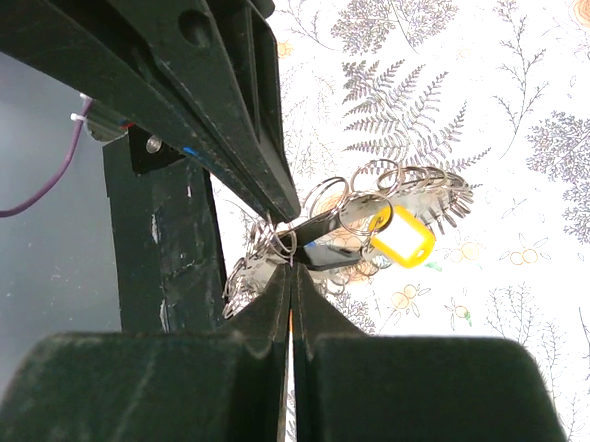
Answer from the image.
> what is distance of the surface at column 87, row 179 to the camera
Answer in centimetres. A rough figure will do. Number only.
41
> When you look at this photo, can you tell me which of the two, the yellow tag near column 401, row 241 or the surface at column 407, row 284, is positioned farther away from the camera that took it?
surface at column 407, row 284
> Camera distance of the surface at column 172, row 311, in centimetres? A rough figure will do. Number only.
34
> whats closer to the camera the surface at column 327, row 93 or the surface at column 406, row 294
surface at column 406, row 294
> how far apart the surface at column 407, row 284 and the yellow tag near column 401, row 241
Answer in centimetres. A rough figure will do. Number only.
11
